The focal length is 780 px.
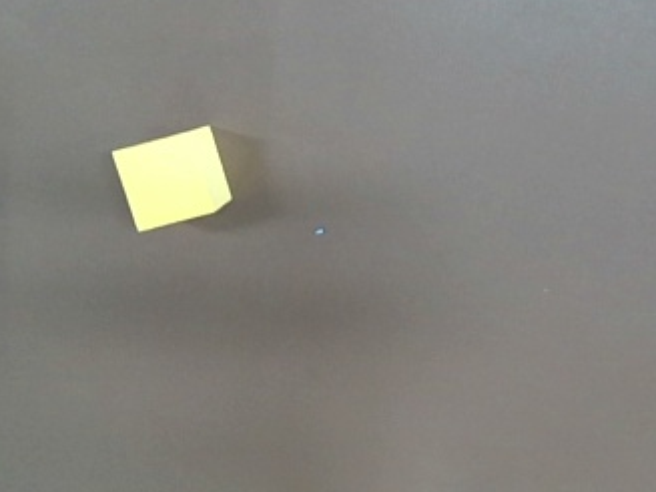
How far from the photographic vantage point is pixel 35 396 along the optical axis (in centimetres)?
71.6

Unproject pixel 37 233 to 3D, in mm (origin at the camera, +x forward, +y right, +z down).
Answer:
(680, -238, -10)

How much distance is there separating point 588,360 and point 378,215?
22.1 cm

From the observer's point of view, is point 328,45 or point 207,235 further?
point 207,235

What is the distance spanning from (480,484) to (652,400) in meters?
0.17

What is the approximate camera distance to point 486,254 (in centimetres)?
63.8

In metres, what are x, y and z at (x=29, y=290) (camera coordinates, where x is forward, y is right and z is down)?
(0.693, -0.248, 0.037)

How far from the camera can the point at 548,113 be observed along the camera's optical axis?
0.60m

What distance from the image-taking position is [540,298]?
0.64 m

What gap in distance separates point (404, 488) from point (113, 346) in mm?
283

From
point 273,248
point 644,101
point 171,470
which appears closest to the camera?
point 644,101

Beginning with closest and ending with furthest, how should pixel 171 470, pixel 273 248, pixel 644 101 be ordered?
pixel 644 101 → pixel 273 248 → pixel 171 470

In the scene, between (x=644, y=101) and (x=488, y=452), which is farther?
(x=488, y=452)

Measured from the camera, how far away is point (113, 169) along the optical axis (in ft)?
2.16

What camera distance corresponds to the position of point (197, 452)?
0.71m

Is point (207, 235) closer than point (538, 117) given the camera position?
No

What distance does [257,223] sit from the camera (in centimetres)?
65.5

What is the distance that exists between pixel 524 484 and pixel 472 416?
0.08m

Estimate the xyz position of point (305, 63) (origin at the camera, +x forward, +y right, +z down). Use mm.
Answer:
(620, -16, -144)

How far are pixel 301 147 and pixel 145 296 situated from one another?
0.18 meters

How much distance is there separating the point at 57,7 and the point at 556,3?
15.32 inches

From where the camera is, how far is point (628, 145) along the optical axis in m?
0.60

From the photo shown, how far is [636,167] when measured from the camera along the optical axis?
606mm
